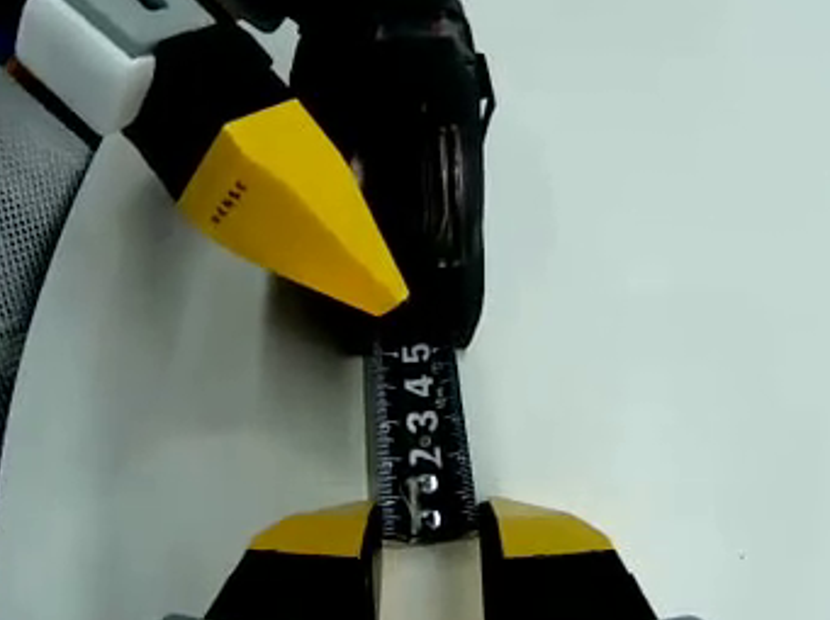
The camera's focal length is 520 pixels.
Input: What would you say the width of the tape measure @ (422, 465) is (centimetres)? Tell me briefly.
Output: Maybe 2.3 centimeters.
